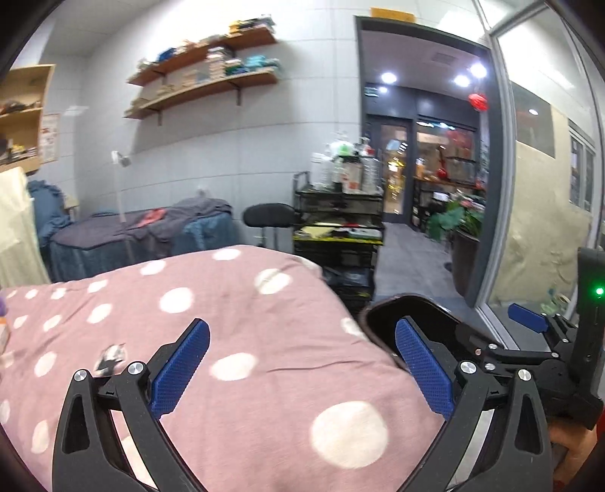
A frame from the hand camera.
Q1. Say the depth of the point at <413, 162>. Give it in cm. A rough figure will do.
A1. The point at <413, 162> sits about 380 centimetres away.

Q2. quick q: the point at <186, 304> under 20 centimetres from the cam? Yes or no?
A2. no

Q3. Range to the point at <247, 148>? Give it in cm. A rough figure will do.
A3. About 130 centimetres from the camera.

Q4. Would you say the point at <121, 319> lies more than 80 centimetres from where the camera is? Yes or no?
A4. no

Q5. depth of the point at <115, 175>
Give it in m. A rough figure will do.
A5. Estimated at 1.49 metres.

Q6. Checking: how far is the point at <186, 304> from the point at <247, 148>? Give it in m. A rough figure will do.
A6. I get 1.19 metres.

